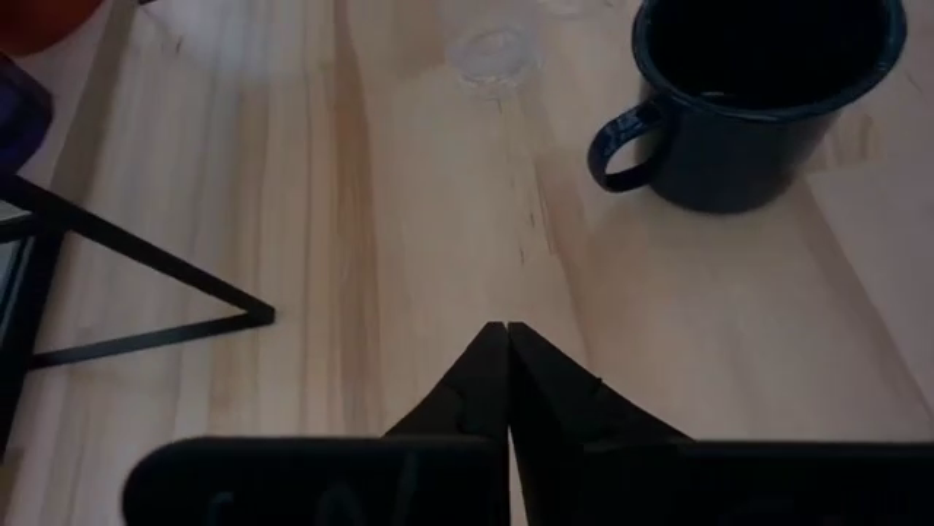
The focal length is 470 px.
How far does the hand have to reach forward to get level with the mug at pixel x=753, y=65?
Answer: Roughly 0.169 meters ahead of the tips.
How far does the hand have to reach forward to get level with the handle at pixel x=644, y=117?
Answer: Roughly 0.132 meters ahead of the tips.
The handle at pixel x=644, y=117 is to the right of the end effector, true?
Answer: Yes
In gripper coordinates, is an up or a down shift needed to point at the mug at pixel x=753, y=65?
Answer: Move the gripper up.
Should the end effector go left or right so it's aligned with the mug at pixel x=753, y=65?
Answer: Should be right.
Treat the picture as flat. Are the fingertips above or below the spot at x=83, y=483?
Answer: The fingertips appear above the spot at x=83, y=483 in the picture.
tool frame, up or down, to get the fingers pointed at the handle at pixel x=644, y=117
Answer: You'd move up.
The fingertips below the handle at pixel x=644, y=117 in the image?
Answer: Yes.
